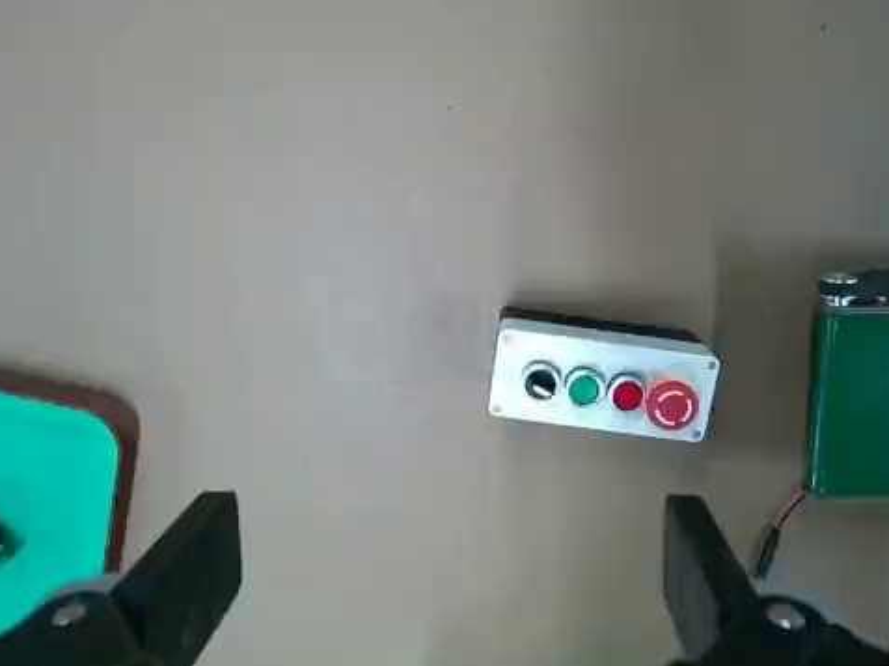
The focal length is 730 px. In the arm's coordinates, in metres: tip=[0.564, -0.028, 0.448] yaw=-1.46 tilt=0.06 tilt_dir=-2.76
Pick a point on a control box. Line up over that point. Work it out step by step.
Control box: pixel (601, 375)
Spot straight below the gripper: (485, 234)
Offset right in the picture ≈ 0.087 m
Offset up in the picture ≈ -0.100 m
Picture right, in the arm's axes = (cos(yaw), sin(yaw)) = (cos(-1.46), sin(-1.46)) = (0.111, -0.994)
Picture up, in the arm's axes = (-sin(yaw), cos(yaw)) = (0.994, 0.111)
Move = offset right × picture right + offset up × picture up = 0.087 × (0.111, -0.994) + (-0.100) × (0.994, 0.111) = (-0.090, -0.098) m
Target = tip + move = (0.564, -0.028) + (-0.090, -0.098) = (0.474, -0.126) m
Distance to move = √((-0.090)² + (-0.098)²) = 0.133 m
Lined up already (within 0.02 m)? 0.133 ≥ 0.02, so no
